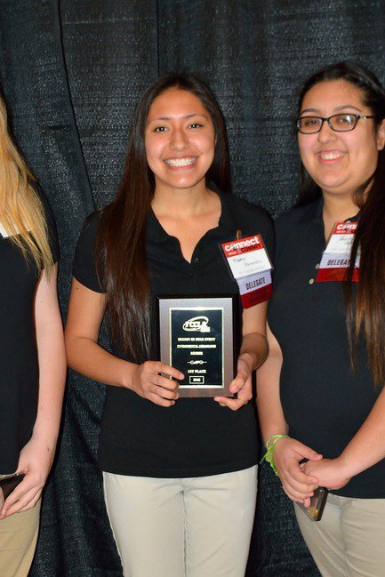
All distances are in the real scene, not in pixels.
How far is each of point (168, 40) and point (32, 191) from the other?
708 mm

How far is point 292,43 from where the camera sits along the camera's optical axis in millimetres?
2224

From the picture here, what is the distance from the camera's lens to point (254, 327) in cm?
196

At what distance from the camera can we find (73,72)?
84.8 inches

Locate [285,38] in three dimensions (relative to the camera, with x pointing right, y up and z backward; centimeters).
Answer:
(26, 69, -222)

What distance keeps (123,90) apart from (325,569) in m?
1.37

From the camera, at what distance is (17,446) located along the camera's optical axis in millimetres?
1750

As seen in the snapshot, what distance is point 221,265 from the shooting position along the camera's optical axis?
1857mm

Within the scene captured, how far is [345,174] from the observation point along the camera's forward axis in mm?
1802

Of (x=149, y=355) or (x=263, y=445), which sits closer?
(x=149, y=355)

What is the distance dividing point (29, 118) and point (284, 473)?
1172 mm

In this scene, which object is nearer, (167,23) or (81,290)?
(81,290)

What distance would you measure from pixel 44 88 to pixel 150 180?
1.45ft

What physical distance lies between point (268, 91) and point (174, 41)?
300 mm

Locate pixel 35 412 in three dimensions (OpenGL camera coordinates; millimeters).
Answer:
(-375, -295, -1833)

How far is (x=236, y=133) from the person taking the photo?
2.24m

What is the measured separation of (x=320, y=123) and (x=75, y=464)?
118 centimetres

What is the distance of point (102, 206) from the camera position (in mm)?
2213

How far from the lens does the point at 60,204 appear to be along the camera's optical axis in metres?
2.19

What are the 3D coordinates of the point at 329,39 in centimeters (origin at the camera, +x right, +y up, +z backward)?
(38, 69, -222)
